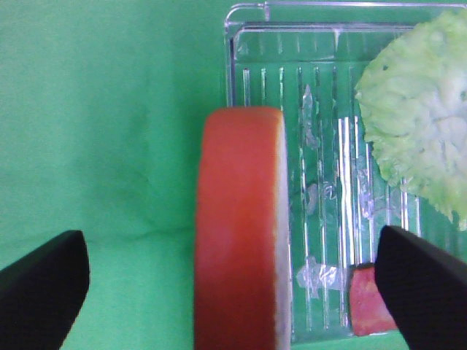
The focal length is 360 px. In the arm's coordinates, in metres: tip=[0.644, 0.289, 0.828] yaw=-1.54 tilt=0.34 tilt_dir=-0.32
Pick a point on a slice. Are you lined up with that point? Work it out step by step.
Slice: pixel (242, 260)
Going straight down, the gripper lands at: (231, 253)
Gap right in the image: about -0.002 m
Gap up in the image: about 0.008 m
Image right, in the arm's axes = (cos(yaw), sin(yaw)) = (cos(-1.54), sin(-1.54)) = (0.031, -1.000)
Image up, in the arm's axes = (-sin(yaw), cos(yaw)) = (1.000, 0.031)
Move = gap right * image right + gap up * image up = -0.002 * (0.031, -1.000) + 0.008 * (1.000, 0.031) = (0.008, 0.002) m
Target = tip + move = (0.644, 0.289) + (0.008, 0.002) = (0.652, 0.291) m
Length of the move = sqrt(0.008^2 + 0.002^2) = 0.008 m
Lined up (within 0.02 m)? 0.008 < 0.02, so yes
